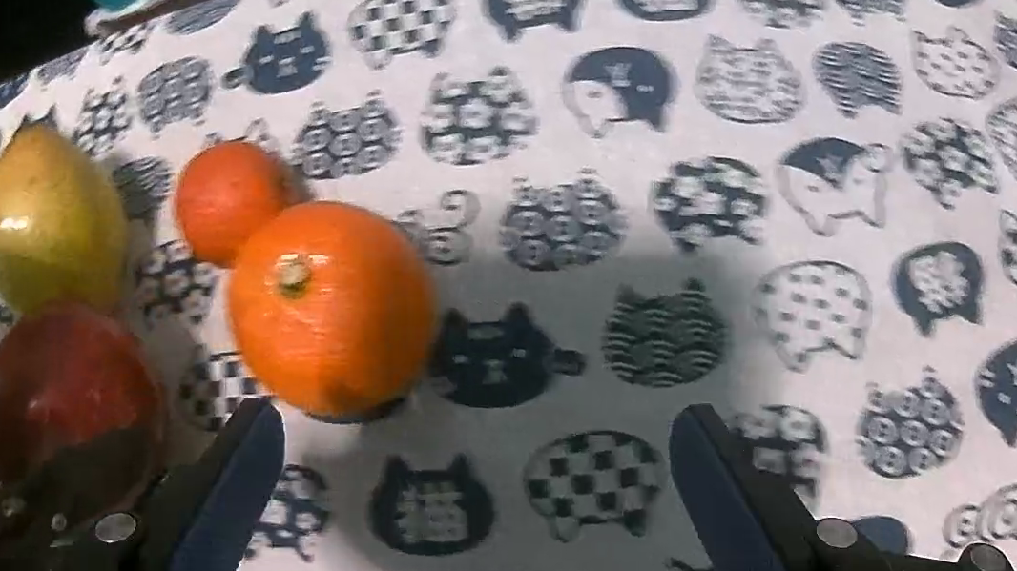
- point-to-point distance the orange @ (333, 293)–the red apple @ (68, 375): 8.7 centimeters
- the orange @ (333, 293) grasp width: 5.8 centimeters
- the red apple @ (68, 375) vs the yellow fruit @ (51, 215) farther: the yellow fruit
